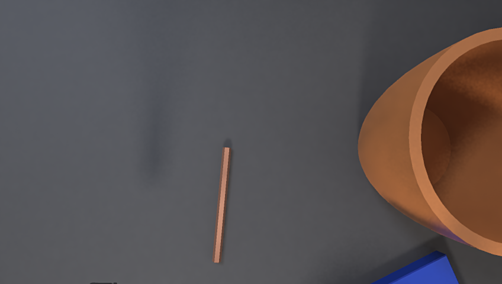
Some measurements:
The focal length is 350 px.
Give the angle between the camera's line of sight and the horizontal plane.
84°.
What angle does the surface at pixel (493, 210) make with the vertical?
8°.
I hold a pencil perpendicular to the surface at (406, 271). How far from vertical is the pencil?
89°.
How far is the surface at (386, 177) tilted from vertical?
5°.
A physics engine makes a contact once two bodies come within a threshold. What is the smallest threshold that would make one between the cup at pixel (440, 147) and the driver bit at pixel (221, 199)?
0.063 m.
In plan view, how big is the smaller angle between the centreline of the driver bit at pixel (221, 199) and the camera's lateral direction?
85°.
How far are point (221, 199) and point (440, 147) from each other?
0.119 m.
